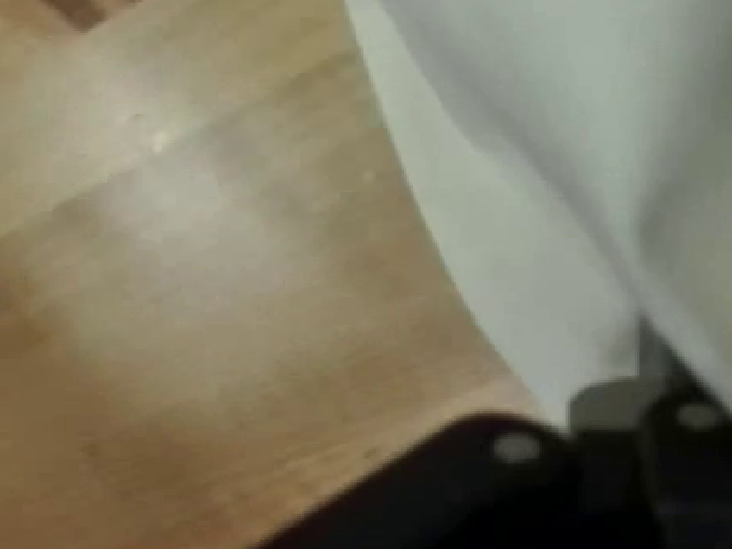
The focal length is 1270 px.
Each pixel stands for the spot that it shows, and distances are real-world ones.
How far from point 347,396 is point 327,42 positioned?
0.082 meters

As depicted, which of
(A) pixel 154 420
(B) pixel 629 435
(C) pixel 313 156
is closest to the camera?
(B) pixel 629 435

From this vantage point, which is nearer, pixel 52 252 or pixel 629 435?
pixel 629 435

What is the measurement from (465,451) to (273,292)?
14.9cm

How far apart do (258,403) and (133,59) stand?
8.2cm

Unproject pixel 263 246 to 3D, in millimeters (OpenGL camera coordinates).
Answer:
(-20, 6, -258)

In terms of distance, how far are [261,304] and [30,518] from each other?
0.304ft

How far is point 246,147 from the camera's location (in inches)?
9.70

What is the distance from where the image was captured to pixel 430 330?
26.2cm

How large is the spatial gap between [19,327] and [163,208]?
0.159ft

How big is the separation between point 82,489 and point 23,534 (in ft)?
0.080

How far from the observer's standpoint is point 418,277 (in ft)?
0.838

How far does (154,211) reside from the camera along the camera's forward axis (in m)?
0.259

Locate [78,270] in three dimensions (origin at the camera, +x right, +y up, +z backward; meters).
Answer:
(-0.059, 0.001, -0.271)

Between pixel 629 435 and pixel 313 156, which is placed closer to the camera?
pixel 629 435

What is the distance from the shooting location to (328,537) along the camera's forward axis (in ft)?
0.351

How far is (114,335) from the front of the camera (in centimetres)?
27.8

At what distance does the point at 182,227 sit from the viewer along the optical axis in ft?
0.851

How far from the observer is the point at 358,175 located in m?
0.245

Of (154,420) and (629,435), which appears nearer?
(629,435)

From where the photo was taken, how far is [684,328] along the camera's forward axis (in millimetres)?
147

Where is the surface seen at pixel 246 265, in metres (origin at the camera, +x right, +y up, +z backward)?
(-0.024, 0.002, -0.262)

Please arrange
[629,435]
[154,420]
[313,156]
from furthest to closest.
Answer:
[154,420]
[313,156]
[629,435]
